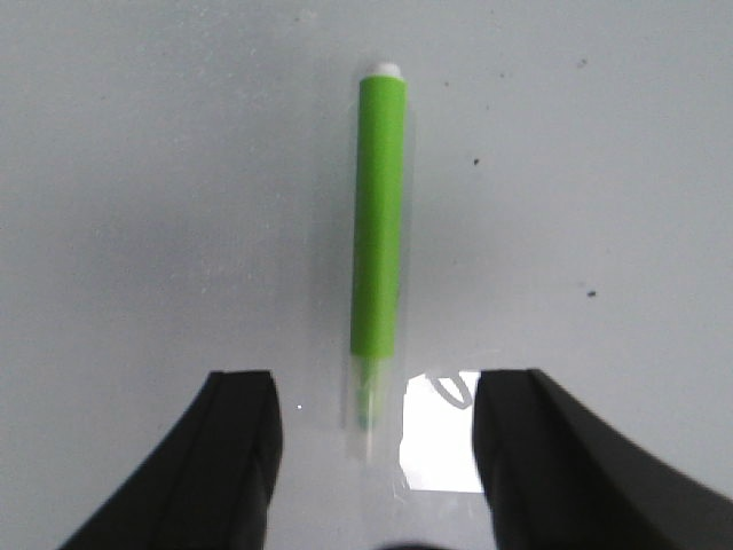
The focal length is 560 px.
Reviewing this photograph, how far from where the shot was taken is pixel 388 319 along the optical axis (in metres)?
0.200

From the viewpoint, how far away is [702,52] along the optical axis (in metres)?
0.203

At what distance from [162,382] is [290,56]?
4.98 inches

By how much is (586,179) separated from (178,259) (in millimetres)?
150

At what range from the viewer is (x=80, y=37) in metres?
0.204

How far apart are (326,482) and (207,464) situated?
131 mm

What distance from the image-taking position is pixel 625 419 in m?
0.206

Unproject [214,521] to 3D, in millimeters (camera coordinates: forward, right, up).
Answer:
(75, -19, -34)

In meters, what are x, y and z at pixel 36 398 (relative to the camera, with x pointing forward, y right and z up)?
(0.207, -0.119, -0.049)

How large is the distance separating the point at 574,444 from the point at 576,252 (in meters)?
0.130

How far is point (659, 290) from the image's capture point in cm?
20.5

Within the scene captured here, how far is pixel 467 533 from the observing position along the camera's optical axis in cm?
20.6

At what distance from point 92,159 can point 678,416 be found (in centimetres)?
23.1

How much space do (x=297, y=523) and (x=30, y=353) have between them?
0.115m

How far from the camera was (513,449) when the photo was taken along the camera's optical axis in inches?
3.59

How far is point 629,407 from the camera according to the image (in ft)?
0.675

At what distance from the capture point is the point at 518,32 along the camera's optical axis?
20.3 cm

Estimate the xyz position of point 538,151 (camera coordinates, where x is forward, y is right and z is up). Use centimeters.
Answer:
(20.4, 6.3, 4.0)
